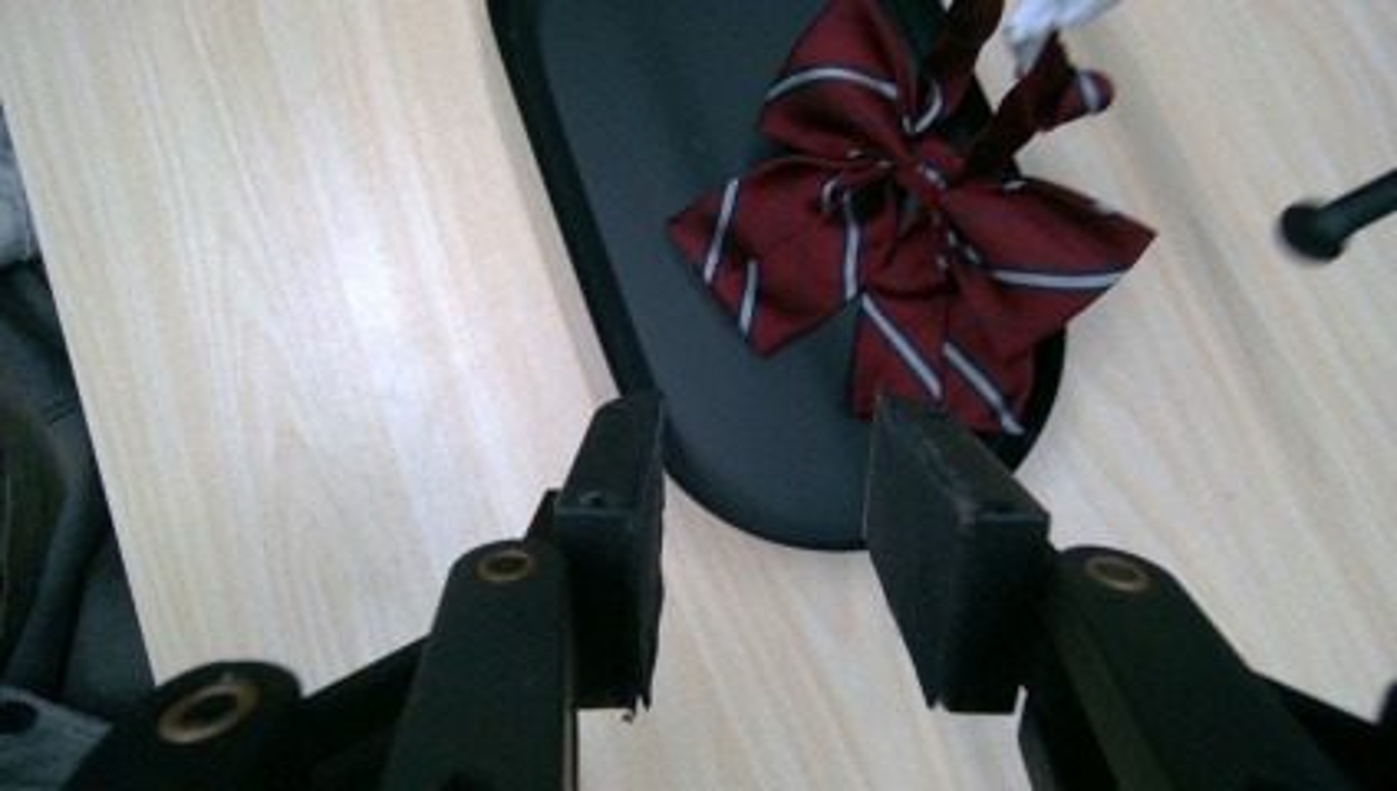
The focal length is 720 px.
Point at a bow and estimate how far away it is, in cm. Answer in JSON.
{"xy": [884, 222], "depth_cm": 25.2}
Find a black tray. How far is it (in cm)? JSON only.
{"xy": [644, 74], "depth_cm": 28.1}
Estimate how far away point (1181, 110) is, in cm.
27.8
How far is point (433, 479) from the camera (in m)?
0.265
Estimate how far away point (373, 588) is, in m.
0.259
